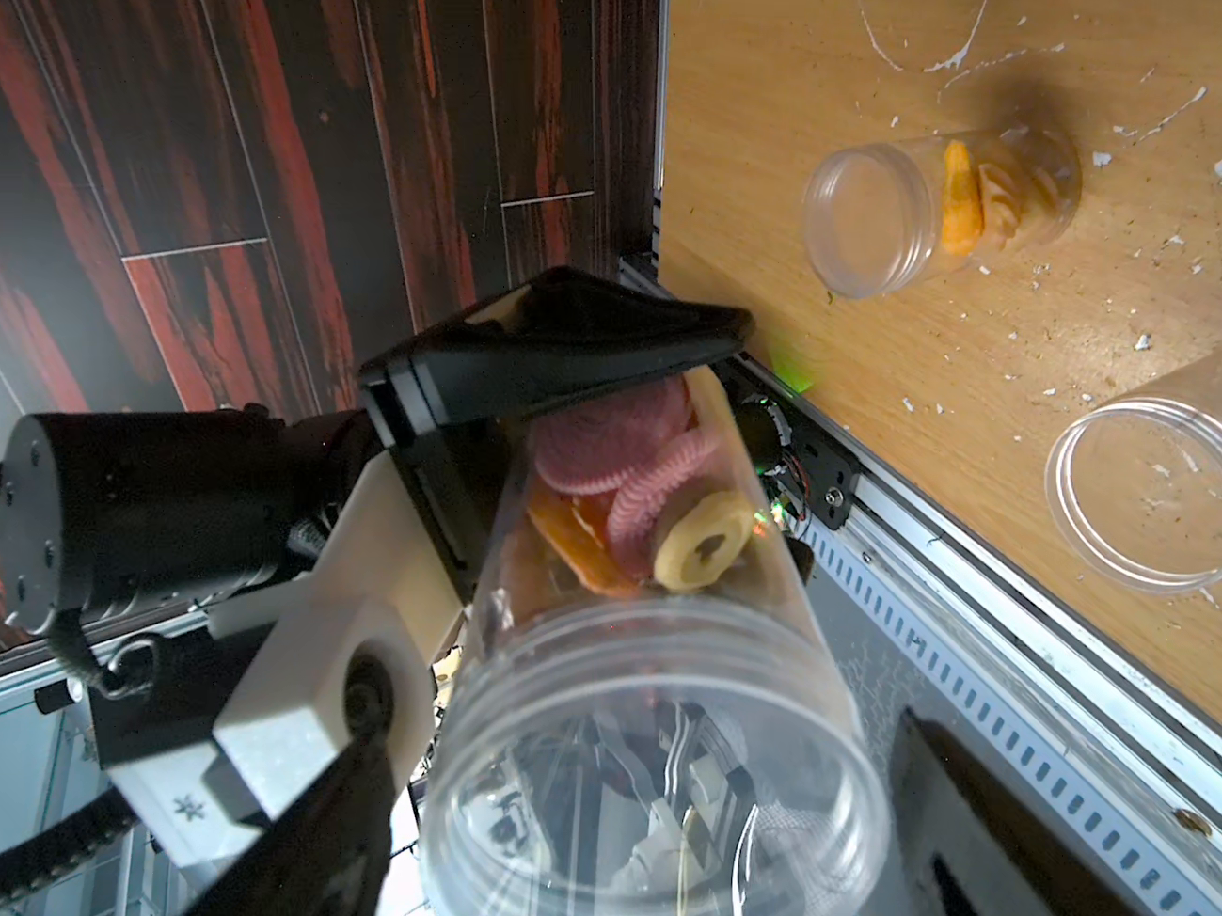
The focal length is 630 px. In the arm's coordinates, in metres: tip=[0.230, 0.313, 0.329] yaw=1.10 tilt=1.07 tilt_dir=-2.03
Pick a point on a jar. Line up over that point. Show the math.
Jar: pixel (934, 200)
Spot straight below the gripper: (639, 761)
Error right in the image ≈ -0.135 m (measured in the arm's xy plane; from this camera angle, the point appears right of the landing spot)
Error up in the image ≈ 0.034 m
Image right, in the arm's axes = (cos(yaw), sin(yaw)) = (cos(1.10), sin(1.10)) = (0.454, 0.891)
Image up, in the arm's axes = (-sin(yaw), cos(yaw)) = (-0.891, 0.454)
Move = error right · image right + error up · image up = -0.135 · (0.454, 0.891) + 0.034 · (-0.891, 0.454) = (-0.092, -0.105) m
New position = tip + move = (0.230, 0.313) + (-0.092, -0.105) = (0.138, 0.208) m
Distance to move = √((-0.092)² + (-0.105)²) = 0.140 m
Lined up before the move (within 0.02 m)? 0.140 ≥ 0.02, so no
